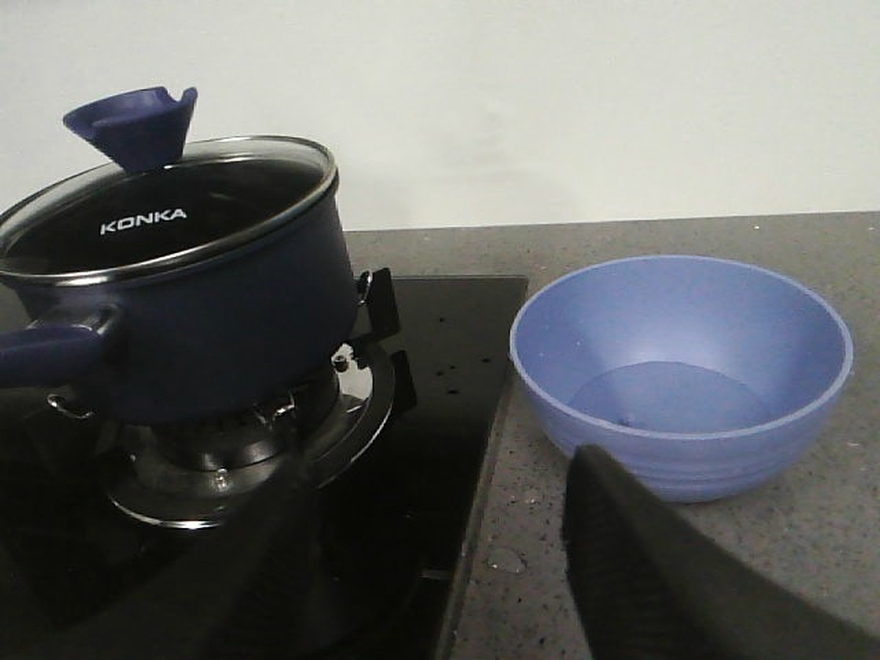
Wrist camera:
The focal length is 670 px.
- Does dragging the lid rightward take it away from the middle of the image?
- no
- For the pot located at column 182, row 278 to be deleted by the crop, which half of the frame should be trimmed off, right or left?
- left
- Of the right or left border of the picture, which does the light blue bowl located at column 704, row 367 sit nearer to?
- right
- Scanning this photo from top to bottom, which do you reach first, the blue cone knob or the lid?
- the blue cone knob
